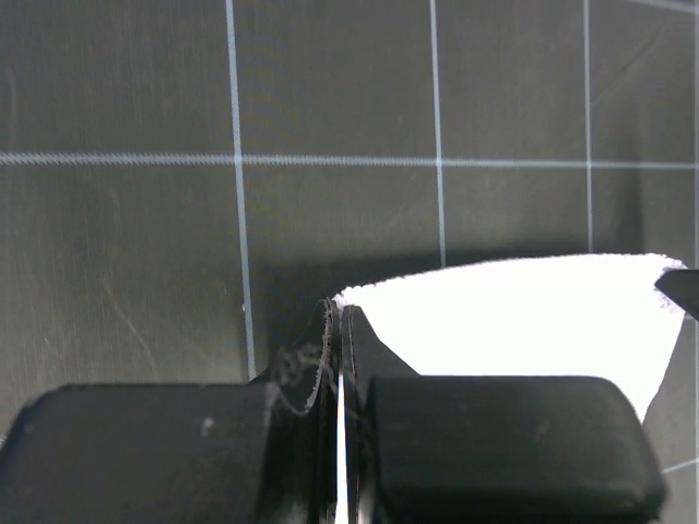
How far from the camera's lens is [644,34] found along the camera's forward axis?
28.0 centimetres

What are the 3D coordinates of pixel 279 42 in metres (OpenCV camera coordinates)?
(-0.033, -0.103, 0.197)

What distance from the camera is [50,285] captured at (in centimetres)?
16.8

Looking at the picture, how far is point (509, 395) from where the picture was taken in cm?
3.4

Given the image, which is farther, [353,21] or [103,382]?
[353,21]

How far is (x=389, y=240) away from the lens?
8.65 inches

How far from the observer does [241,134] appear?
0.631ft

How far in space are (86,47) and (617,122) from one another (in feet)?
0.975

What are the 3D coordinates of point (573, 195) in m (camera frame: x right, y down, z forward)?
(0.138, -0.042, 0.263)

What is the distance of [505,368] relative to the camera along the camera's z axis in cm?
24.3

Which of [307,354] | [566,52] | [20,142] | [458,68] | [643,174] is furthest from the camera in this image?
[643,174]

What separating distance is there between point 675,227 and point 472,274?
0.177 metres

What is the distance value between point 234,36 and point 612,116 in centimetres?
23.5

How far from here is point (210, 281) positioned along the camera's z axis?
190 millimetres

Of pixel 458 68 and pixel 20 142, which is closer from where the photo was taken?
pixel 20 142

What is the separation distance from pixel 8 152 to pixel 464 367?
227 millimetres

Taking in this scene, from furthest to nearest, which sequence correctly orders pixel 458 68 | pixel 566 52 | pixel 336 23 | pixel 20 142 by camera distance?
pixel 566 52 → pixel 458 68 → pixel 336 23 → pixel 20 142

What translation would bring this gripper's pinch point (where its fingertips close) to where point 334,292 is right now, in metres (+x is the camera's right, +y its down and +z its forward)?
(-0.004, -0.005, 0.061)

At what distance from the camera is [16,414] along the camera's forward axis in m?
0.165

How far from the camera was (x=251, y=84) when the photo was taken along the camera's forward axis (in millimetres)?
193

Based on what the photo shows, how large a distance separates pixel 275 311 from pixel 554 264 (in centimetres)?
16.2

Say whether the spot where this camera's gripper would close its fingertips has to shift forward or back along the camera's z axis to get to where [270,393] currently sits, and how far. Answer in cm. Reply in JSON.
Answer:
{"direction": "back", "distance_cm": 11.4}

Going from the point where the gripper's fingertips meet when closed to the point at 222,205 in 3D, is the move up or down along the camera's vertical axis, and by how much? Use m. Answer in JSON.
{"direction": "up", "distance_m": 0.044}

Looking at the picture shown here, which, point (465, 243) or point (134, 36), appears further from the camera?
point (465, 243)

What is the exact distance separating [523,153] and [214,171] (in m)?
0.173

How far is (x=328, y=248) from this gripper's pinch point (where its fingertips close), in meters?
0.065

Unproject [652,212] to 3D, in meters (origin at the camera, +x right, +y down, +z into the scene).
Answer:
(0.205, -0.035, 0.289)
